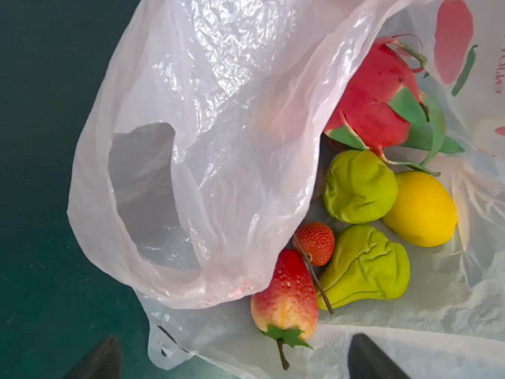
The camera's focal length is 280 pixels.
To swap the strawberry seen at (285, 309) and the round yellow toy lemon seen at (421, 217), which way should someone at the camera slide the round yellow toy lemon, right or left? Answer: Left.
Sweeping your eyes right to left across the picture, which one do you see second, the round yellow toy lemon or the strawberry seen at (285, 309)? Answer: The strawberry.
